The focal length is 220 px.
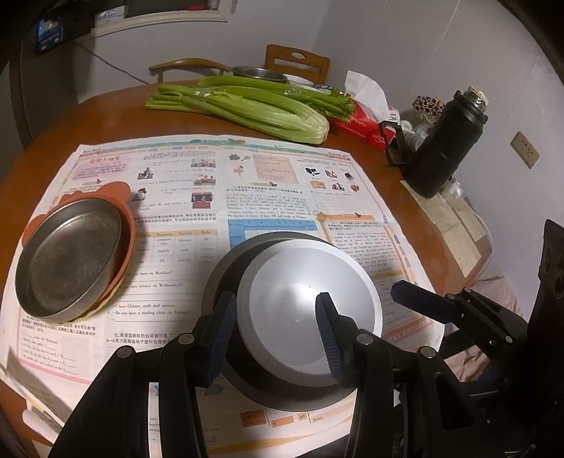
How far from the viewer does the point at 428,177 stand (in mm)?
385

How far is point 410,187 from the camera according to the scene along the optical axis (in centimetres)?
42.6

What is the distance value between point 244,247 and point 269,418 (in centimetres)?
14.6

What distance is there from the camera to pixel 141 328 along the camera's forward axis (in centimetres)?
14.7

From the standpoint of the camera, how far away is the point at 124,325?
0.472 feet

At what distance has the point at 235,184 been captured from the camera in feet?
0.88

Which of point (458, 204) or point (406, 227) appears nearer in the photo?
point (406, 227)

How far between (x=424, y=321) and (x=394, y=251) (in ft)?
0.36

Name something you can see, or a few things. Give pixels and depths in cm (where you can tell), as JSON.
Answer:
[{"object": "dark bowl", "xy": [225, 282], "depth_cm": 15.1}, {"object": "near-centre silver bowl", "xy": [310, 310]}]

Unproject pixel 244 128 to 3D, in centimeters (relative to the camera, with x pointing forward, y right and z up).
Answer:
(37.2, -6.5, 21.5)

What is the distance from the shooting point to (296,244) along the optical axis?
0.525 feet

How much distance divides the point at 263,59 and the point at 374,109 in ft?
3.50

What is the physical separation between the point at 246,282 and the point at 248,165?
0.21 m

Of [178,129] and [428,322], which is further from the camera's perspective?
[178,129]

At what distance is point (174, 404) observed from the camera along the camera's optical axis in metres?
0.04

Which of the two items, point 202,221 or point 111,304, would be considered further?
point 202,221

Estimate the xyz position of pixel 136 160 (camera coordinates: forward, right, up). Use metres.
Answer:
(0.257, -0.210, 0.119)

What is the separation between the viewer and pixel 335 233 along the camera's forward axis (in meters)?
0.27
